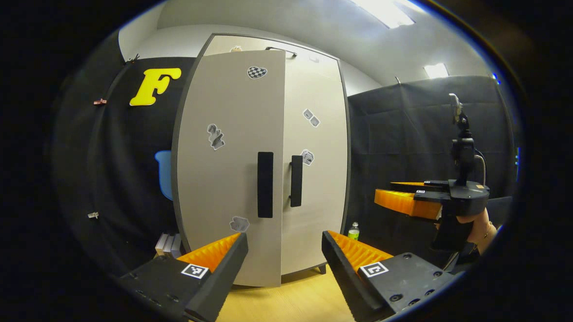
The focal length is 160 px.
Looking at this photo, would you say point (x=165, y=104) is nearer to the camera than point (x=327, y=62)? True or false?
false
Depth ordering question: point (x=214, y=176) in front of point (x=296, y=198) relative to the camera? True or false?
true
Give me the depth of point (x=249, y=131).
approximately 0.271 meters
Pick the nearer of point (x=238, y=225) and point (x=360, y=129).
point (x=238, y=225)
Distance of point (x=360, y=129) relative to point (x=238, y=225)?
approximately 1.204 meters
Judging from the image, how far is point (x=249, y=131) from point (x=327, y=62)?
approximately 0.565 meters
